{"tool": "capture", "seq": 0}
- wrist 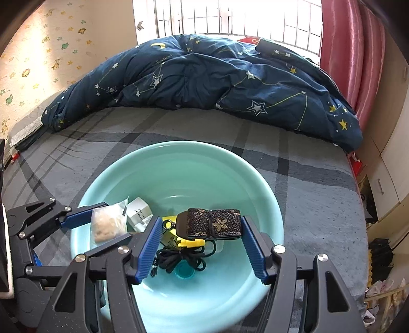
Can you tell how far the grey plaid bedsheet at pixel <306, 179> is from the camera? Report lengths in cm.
29.1 centimetres
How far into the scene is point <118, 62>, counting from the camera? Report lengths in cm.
46.3 centimetres
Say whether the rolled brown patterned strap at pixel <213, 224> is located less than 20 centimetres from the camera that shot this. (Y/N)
Y
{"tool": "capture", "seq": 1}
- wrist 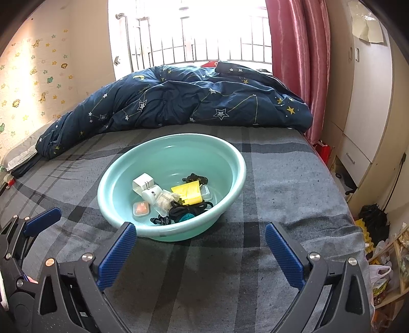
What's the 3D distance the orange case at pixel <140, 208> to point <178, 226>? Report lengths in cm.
16.0 centimetres
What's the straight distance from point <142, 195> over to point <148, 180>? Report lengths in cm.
3.6 centimetres
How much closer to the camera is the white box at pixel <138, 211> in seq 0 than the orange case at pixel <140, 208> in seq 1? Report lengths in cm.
6.7 centimetres
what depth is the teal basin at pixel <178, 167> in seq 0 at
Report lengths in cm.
24.0 centimetres
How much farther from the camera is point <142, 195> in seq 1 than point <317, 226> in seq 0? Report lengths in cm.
9.7 centimetres
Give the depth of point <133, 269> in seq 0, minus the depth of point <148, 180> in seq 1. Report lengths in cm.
-26.2 centimetres
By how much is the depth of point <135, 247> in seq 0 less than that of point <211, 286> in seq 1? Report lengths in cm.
10.6 centimetres
